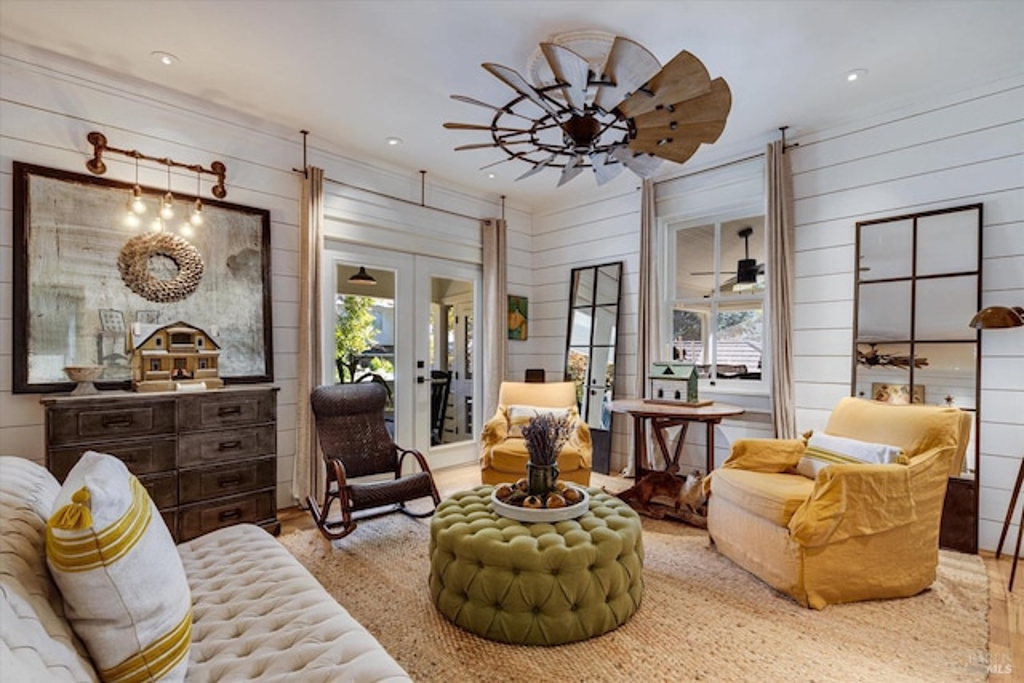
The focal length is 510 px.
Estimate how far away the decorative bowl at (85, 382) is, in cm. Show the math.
Edges: (64, 369), (103, 369)
Real span ≈ 21.9 cm
Span in pixels = 103 − 64 = 39 px
Distance = focal length × real span ÷ span in pixels = 510 × 21.9 ÷ 39 = 286.4 cm
